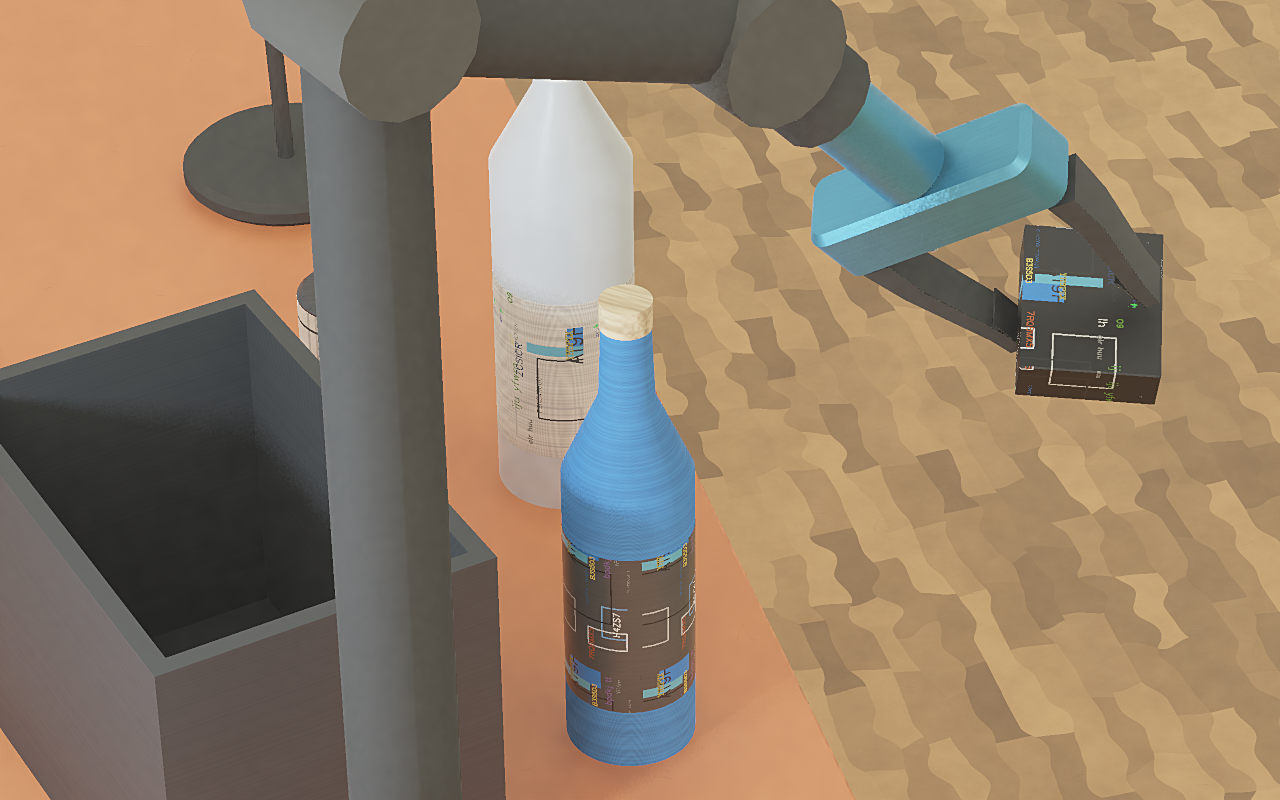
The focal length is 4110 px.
How far is the bottle at 553,273 from where the picture was taken? Tell me briefly.
Answer: Maybe 250 cm.
From where this photo was taken, how far away is the box at 1083,323? Tell me briefly.
Answer: Its depth is about 215 cm.
Which is the more distant of the point at 1275,504 and the point at 170,523? Tell me briefly.
Answer: It would be the point at 1275,504.
distance camera the point at 70,577
Tell me briefly.
Answer: Roughly 220 cm.
distance from camera to the point at 649,730? Tell me briefly.
Answer: About 238 cm from the camera.
Where along the depth axis is the point at 799,206, counting from the camera? Tell me briefly.
Answer: Somewhere near 465 cm.
What's the distance from my viewpoint to the point at 136,320? Tell me briefly.
Answer: 278 cm from the camera.
Can you measure the bottle at 553,273 to the box at 1083,323? Tell me briefly.
Answer: Best guess: 45 cm.
